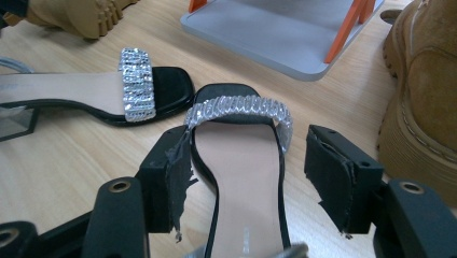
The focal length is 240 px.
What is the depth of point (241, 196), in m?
0.17
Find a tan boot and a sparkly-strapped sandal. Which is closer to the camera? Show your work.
Tan boot: pixel (86, 18), depth ≈ 34.6 cm
Sparkly-strapped sandal: pixel (240, 143), depth ≈ 21.5 cm
Compare the depths: 21.5 < 34.6
Closer to the camera: sparkly-strapped sandal
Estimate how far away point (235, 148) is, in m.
0.21
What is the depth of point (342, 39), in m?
0.27
